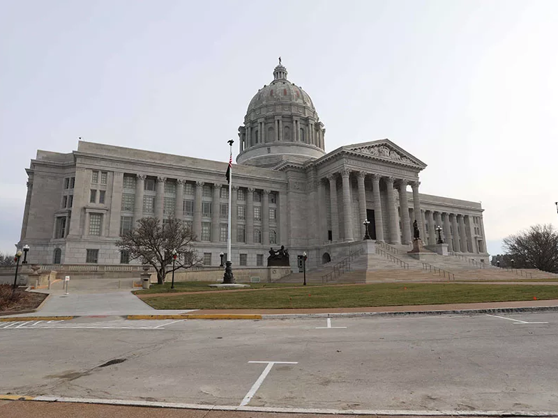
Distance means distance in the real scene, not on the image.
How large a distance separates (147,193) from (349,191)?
32.1 meters

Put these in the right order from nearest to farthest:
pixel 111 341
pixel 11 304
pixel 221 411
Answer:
pixel 221 411 → pixel 111 341 → pixel 11 304

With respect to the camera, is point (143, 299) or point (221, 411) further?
point (143, 299)

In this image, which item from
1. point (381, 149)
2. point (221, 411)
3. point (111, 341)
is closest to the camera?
point (221, 411)

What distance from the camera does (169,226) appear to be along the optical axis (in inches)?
1669

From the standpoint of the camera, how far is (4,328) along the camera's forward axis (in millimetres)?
12973

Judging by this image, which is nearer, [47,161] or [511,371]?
[511,371]

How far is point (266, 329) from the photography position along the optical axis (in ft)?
36.9

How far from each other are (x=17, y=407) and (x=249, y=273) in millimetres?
42429

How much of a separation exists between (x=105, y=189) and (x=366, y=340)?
2047 inches

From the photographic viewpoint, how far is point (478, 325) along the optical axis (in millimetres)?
10857

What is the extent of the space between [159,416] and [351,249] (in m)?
50.1

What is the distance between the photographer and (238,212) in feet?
205

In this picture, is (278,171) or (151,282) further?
(278,171)

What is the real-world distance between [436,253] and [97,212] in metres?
49.8

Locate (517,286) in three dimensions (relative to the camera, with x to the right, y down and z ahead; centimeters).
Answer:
(1580, 516, 2408)

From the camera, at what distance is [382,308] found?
1494 cm

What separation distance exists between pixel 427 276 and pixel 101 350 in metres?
36.3

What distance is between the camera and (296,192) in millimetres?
66131

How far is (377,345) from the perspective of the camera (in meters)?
8.30

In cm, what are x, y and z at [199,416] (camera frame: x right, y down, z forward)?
(-97, 253, 434)

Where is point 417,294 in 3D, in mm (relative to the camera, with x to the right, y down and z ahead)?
(7726, 4772, 20154)

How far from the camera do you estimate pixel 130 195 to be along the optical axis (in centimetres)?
5467
